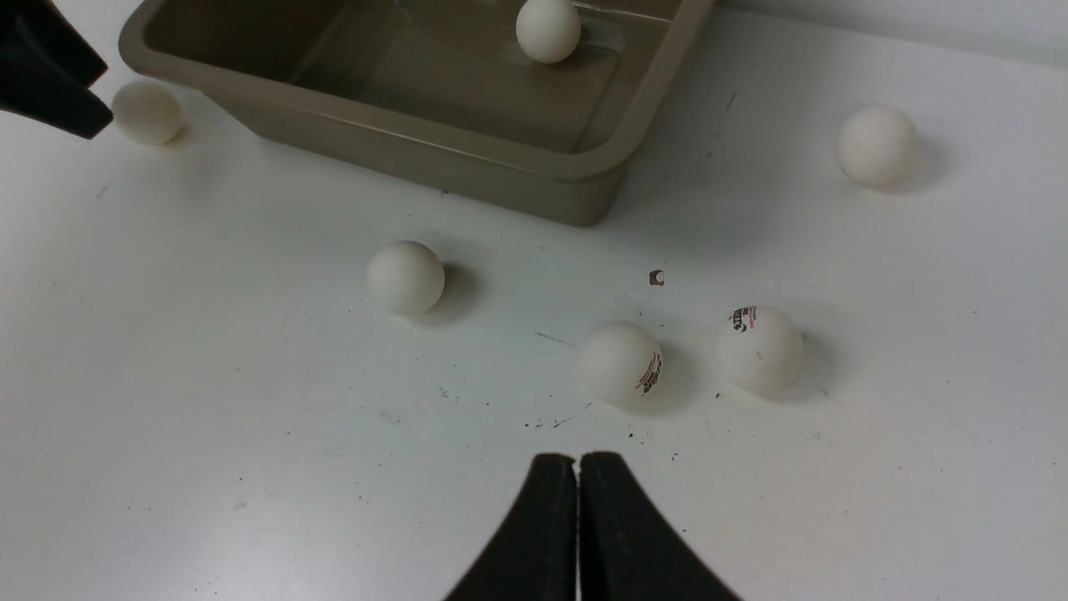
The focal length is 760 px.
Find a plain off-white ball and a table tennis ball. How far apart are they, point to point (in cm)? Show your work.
Plain off-white ball: at (877, 138), depth ~ 38.4 cm
Table tennis ball: at (405, 272), depth ~ 38.2 cm
Gap across the image ~ 24.7 cm
Depth gap = 38.4 - 38.2 = 0.2 cm
Total distance = sqrt(gap across the image**2 + depth gap**2) = sqrt(24.7**2 + 0.2**2) = 24.7 cm
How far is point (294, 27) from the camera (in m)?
0.502
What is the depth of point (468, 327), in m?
0.403
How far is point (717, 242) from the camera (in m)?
0.407
